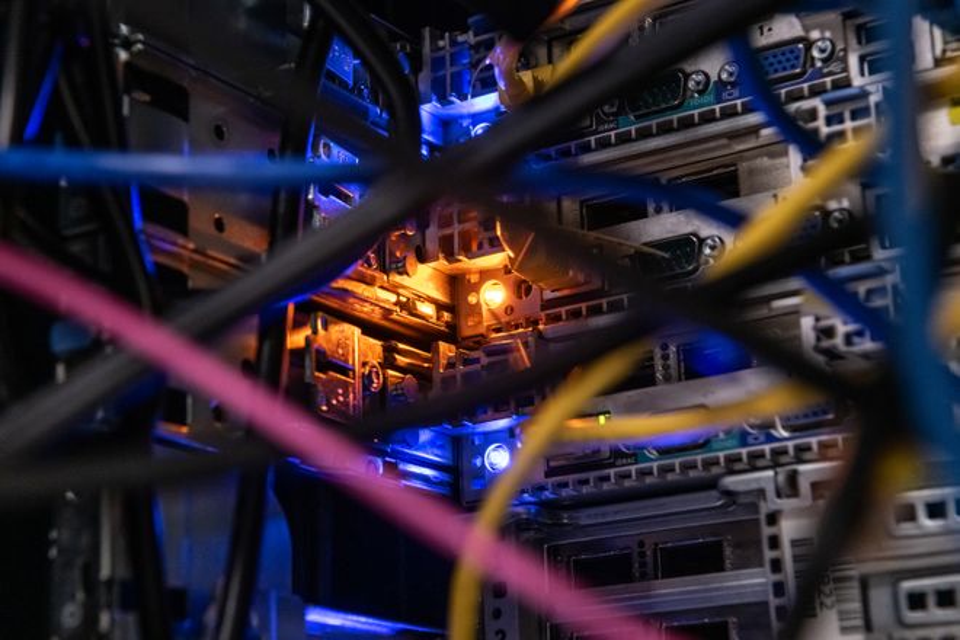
Let me know the length of the port connector at (712, 358).
[1] 30 mm [2] 18 mm
2

Say how far the port connector at (712, 358) is from the blue cable at (706, 208).
[1] 81 mm [2] 37 mm
1

between the blue cable at (706, 208) and the ethernet port at (690, 559) which is further from camera
[1] the ethernet port [2] the blue cable
1

nearer the camera? the yellow cable at (693, 418) or the port connector at (712, 358)
[1] the yellow cable [2] the port connector
1

What's the real length of the ethernet port at (690, 559), longest dimension? In millimetres, please. No need to be exact.
17 mm

